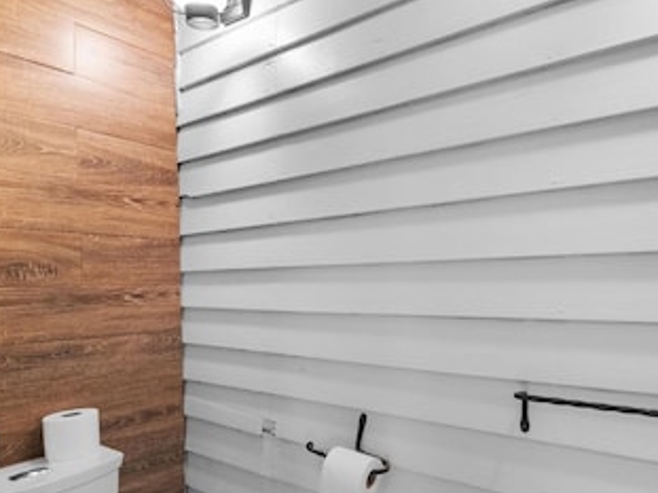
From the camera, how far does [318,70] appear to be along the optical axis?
5.31ft

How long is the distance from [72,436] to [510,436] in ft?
4.07

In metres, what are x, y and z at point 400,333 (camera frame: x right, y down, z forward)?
(0.20, 0.24, 1.42)

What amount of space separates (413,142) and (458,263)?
1.09 feet

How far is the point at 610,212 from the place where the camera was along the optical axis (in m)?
1.05

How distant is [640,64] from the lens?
1.01 m

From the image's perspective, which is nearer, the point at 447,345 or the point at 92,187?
the point at 447,345

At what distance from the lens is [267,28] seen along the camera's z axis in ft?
5.86

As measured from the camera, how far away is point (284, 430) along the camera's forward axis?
5.67 ft

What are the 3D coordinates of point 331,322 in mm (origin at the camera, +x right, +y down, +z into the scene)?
(19, 230, 1605)

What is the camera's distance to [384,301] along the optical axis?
1.45m

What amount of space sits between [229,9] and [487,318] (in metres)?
1.32

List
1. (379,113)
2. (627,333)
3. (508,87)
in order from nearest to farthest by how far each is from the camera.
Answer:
(627,333) → (508,87) → (379,113)

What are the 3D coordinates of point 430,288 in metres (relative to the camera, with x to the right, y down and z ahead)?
(0.27, 0.11, 1.36)

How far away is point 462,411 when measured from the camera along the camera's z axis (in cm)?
128

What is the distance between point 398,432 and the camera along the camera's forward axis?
1415 millimetres

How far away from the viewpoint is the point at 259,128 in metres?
1.82

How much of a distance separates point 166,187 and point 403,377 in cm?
116

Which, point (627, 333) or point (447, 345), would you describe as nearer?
point (627, 333)

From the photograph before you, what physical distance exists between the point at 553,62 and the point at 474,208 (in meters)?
0.36

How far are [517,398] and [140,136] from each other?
1.54 m

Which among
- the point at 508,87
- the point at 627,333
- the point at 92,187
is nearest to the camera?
the point at 627,333

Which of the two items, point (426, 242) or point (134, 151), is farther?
point (134, 151)
